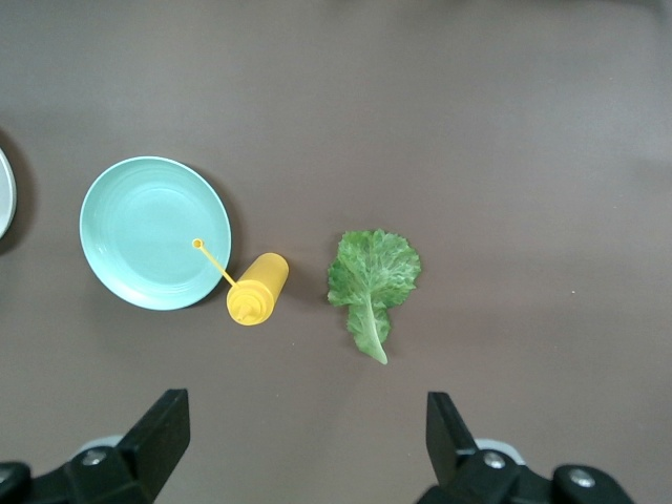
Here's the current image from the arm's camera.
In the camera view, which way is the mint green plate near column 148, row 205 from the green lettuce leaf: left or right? Left.
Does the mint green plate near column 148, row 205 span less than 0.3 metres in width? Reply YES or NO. YES.
